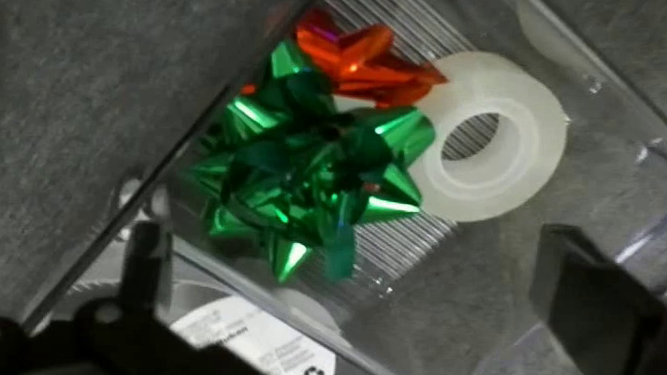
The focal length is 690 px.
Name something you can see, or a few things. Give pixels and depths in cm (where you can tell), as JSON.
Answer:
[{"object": "green ribbon bow", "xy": [314, 174], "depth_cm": 21.1}, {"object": "tape roll", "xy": [501, 183], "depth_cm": 24.7}, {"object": "clear plastic tray", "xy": [564, 34]}, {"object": "red bow", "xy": [361, 61], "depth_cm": 21.4}]

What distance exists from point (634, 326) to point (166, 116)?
0.150 metres

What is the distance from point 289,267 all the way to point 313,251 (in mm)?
12

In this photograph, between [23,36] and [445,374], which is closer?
[23,36]

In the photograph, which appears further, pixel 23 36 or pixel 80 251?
pixel 80 251

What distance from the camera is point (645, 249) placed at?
11.32 inches

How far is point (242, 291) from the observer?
25.9cm

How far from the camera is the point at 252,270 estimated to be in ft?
0.837

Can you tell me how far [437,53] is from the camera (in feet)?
0.758

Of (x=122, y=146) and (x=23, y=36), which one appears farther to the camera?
(x=122, y=146)

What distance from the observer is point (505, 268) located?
0.279 meters

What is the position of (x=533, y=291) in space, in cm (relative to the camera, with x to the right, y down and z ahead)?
(4.7, 2.5, 17.3)

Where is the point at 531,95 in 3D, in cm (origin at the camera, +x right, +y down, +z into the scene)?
(6.4, -3.0, 23.7)

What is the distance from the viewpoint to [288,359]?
0.919ft

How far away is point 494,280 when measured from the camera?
281mm

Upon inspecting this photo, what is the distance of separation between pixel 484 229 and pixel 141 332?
18.2 centimetres

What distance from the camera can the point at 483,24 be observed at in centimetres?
22.9

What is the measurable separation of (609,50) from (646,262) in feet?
0.309
